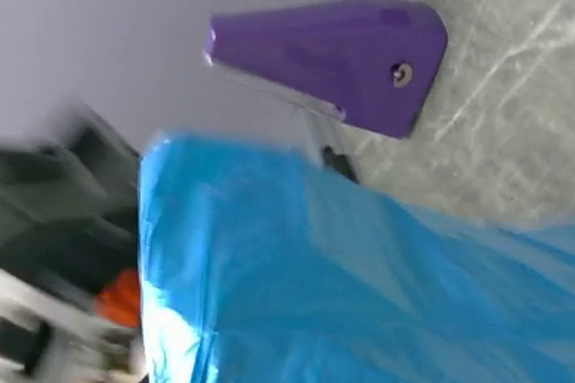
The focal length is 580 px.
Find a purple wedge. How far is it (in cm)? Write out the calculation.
Location: (330, 53)
Edges: (219, 15), (434, 78)
Span in the image = √((434 - 219)² + (78 - 15)²) = 224 px
Actual span ≈ 19.9 cm
Depth = focal length · actual span / span in the image = 580 · 19.9 / 224 = 51.5 cm
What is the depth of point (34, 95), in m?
0.821
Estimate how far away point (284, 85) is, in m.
0.523
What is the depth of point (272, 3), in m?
0.763
